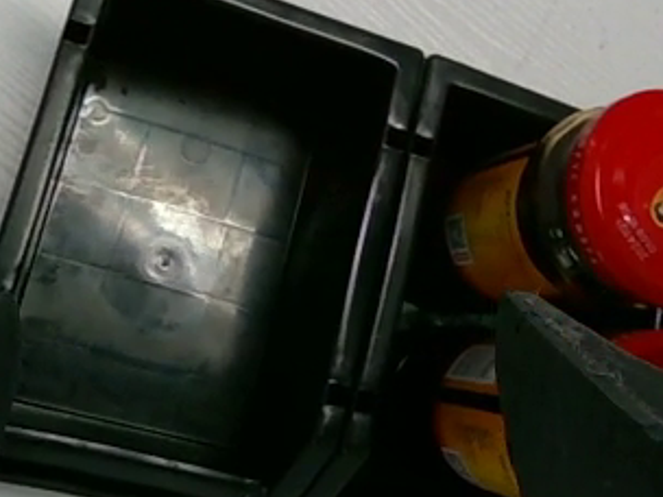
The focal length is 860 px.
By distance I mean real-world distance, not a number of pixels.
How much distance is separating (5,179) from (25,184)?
0.258ft

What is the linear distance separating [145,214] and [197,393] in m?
0.074

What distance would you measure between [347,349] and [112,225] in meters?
0.114

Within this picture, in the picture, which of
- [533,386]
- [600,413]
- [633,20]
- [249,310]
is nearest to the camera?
[600,413]

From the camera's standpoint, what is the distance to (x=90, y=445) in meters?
0.281

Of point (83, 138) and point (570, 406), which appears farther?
point (83, 138)

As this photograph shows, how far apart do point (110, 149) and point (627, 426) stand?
27.7 centimetres

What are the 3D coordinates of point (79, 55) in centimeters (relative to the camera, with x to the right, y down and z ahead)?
(-7.9, -6.0, 26.1)

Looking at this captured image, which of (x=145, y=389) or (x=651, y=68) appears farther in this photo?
(x=651, y=68)

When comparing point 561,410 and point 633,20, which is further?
point 633,20

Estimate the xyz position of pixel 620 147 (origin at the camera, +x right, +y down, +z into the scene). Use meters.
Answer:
(0.084, -0.030, 0.252)

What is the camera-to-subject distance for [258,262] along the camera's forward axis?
354 mm

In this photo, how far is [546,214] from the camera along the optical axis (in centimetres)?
26.4

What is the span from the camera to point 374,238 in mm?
288

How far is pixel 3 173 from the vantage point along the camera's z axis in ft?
1.059

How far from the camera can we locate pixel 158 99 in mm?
344

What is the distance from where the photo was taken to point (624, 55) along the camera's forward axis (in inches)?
16.78

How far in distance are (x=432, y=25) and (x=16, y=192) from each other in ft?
0.711

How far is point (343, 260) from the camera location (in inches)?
11.56

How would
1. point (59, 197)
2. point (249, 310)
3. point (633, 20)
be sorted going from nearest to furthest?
point (59, 197), point (249, 310), point (633, 20)

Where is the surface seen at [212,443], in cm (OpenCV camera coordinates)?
(-4.7, 7.7, 34.1)

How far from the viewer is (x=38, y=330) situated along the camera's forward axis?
1.051 feet

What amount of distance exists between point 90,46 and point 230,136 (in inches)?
3.76
